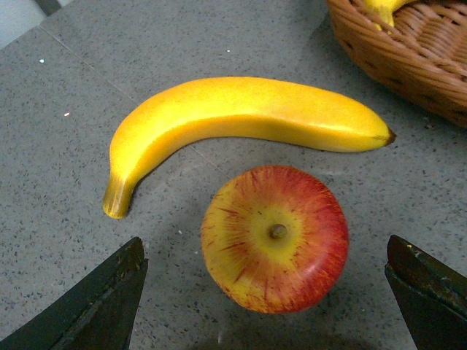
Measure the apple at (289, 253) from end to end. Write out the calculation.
Actual size ≈ 6.3 cm
Endpoints: (222, 186), (327, 291)
Size in the image = √((327 − 222)² + (291 − 186)²) = 148 px
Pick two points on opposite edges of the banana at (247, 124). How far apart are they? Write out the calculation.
Actual size ≈ 15.8 cm
Endpoints: (110, 162), (346, 97)
Size in the image = √((346 − 110)² + (162 − 97)²) = 245 px
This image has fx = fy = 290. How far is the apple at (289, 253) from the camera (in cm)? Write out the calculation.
Depth = focal length × actual size / size in the image = 290 × 6.3 / 148 = 12.3 cm
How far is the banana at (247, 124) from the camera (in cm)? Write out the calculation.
Depth = focal length × actual size / size in the image = 290 × 15.8 / 245 = 18.7 cm
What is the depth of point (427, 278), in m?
0.078
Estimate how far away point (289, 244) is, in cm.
12.0
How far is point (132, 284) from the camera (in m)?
0.086
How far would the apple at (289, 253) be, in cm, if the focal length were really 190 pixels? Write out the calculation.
Depth = focal length × actual size / size in the image = 190 × 6.3 / 148 = 8.1 cm
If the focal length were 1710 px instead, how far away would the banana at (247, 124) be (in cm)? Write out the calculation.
Depth = focal length × actual size / size in the image = 1710 × 15.8 / 245 = 110.3 cm
